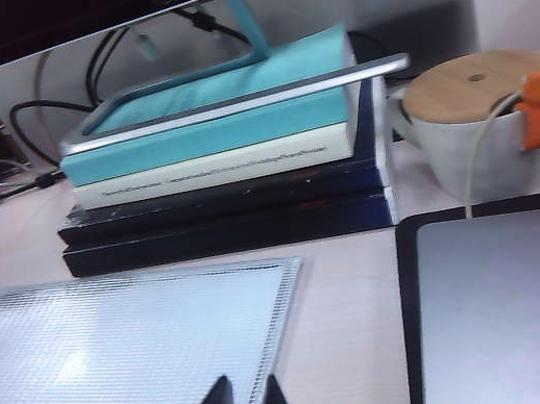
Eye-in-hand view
Moving forward 20 cm along where it's aimed, does the hand stay short of the grey laptop located at <519, 313>? Answer yes or no.
no
Is the grey laptop located at <519, 313> on the gripper's right or left side?
right
How far is the file bag located at <113, 355> displaced sideways from the gripper fingers? Round it.
left 12 cm
Let me know the depth of the wooden lid located at <465, 95>. Round it.
roughly 32 cm
What's the along-axis gap between the gripper tips and the file bag located at <113, 355>? Round it.
roughly 16 cm
Can you see if the wooden lid located at <465, 95> is left of the fingertips? Answer yes or no.
no
